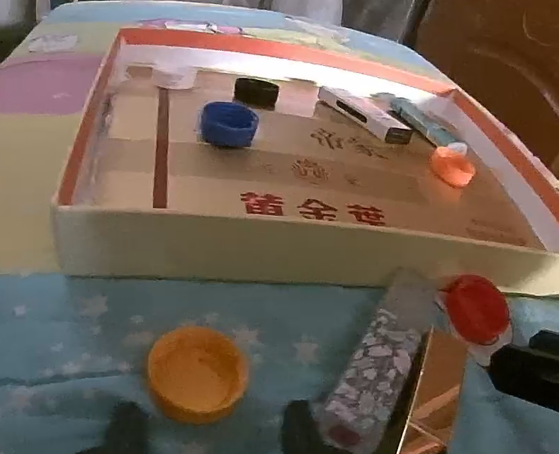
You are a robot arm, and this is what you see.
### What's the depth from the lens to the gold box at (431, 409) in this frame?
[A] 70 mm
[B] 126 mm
B

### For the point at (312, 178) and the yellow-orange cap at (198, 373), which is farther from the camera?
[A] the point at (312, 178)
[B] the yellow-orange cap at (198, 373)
A

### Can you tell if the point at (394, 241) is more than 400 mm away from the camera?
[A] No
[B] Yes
A

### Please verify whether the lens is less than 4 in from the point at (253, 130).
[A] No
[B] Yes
A

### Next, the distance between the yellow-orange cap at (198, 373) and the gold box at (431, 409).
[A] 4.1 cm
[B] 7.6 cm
B

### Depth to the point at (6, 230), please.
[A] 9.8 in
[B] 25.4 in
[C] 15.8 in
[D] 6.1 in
D

